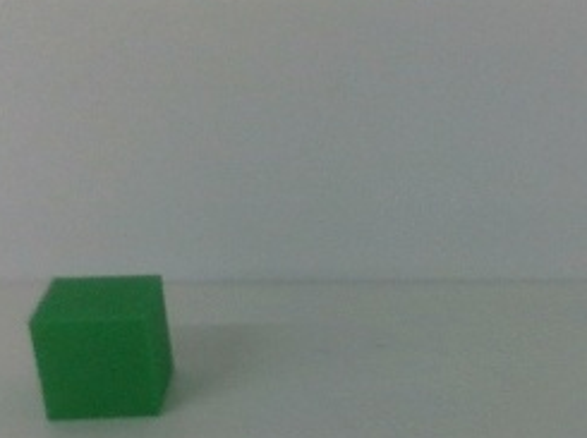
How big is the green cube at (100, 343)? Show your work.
True span ≈ 6.8 cm
Edges: (97, 279), (104, 418)
Apparent span = √((104 − 97)² + (418 − 279)²) = 139 px
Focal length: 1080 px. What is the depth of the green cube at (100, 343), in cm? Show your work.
Distance = focal length × true span ÷ apparent span = 1080 × 6.8 ÷ 139 = 52.8 cm
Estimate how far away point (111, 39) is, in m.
0.591
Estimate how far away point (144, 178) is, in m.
0.628
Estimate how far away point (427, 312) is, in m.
0.621
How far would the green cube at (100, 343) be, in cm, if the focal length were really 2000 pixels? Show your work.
Distance = focal length × true span ÷ apparent span = 2000 × 6.8 ÷ 139 = 97.8 cm
